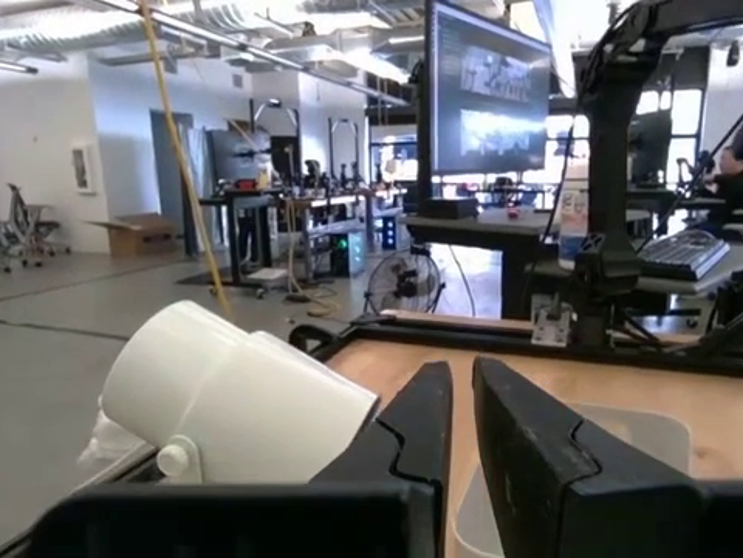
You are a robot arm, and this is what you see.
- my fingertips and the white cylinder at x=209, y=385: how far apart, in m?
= 0.230
